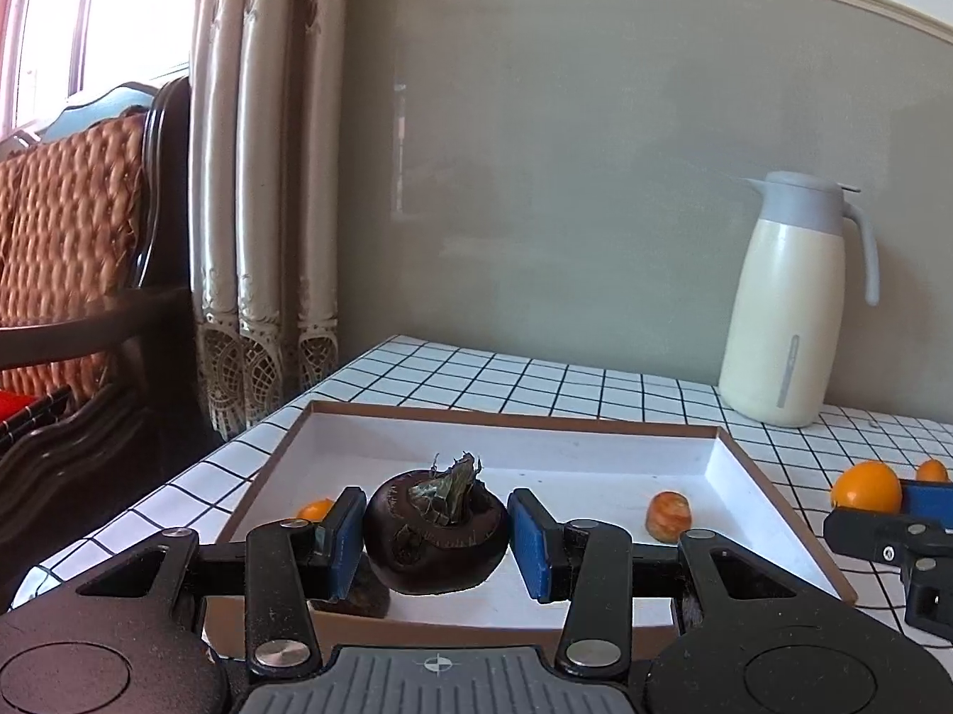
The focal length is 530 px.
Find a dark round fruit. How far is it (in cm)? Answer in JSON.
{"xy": [435, 539], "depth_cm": 12.4}
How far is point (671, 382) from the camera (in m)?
0.618
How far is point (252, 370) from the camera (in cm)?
68.3
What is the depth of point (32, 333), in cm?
46.8
